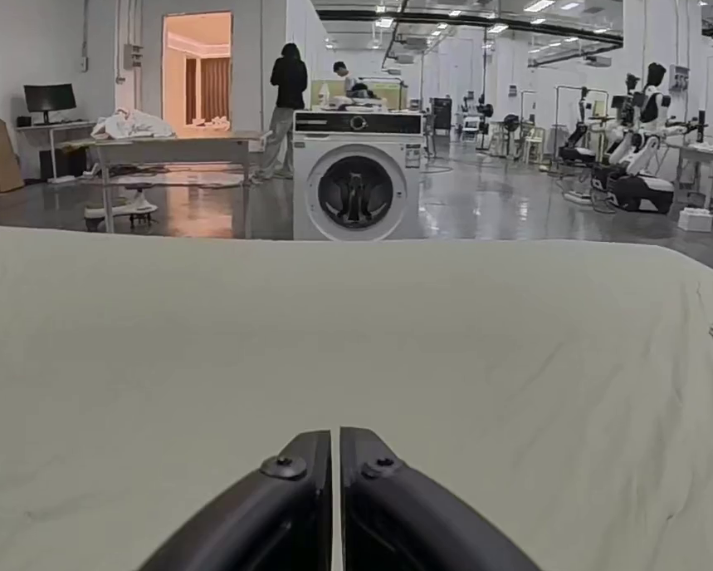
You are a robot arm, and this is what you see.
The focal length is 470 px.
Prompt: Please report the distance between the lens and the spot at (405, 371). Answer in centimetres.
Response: 53 cm

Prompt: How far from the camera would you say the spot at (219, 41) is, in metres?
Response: 6.50 m

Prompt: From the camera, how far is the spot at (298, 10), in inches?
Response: 266 in

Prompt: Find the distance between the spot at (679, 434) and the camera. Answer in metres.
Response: 0.39 m

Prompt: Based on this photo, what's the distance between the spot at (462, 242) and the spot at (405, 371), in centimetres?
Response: 56 cm

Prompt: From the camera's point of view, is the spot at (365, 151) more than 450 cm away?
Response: No

